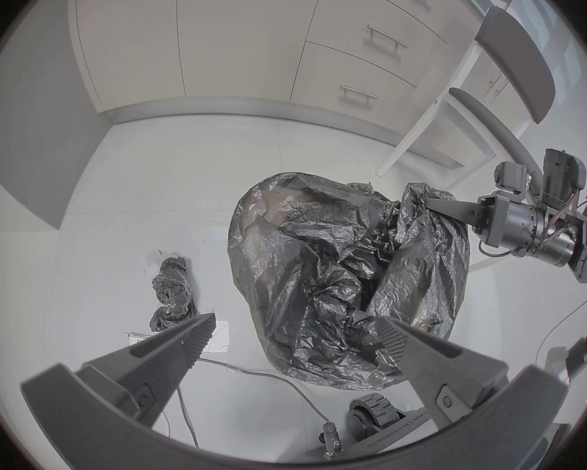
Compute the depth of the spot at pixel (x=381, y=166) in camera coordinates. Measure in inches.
Approximately 24.5 inches.

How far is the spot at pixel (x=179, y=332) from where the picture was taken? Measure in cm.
Approximately 6.2 centimetres.

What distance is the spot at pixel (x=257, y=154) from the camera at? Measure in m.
Approximately 0.535 metres.

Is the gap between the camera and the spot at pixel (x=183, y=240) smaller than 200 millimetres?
No.

